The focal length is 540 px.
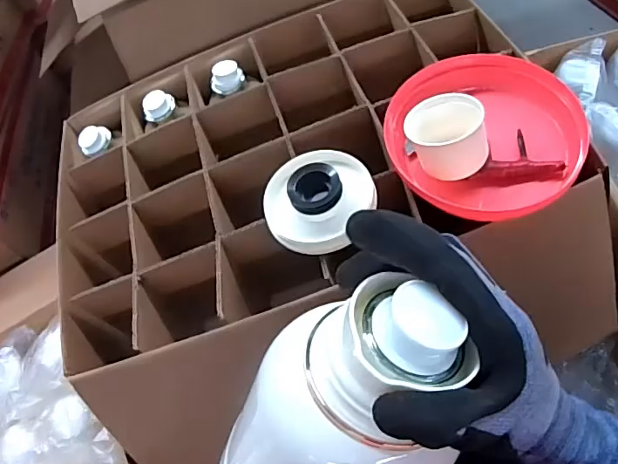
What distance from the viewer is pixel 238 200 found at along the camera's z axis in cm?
70.1

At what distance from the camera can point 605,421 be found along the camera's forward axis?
25.6cm

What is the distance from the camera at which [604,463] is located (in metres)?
0.234

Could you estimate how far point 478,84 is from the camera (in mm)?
610

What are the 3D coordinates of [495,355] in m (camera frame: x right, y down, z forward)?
(0.085, 0.056, 0.229)

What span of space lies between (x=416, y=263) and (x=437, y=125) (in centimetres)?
34.5

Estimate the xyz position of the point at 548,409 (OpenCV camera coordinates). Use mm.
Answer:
(118, 87, 234)

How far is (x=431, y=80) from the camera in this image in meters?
0.609

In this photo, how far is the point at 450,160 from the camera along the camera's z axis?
0.553 meters

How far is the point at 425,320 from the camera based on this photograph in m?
0.229

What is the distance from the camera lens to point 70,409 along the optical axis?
715 millimetres

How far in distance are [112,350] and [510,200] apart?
57.1cm

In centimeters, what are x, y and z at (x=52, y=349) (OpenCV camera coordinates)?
(-40.7, 18.6, 76.5)

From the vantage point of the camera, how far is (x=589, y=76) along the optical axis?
782 millimetres
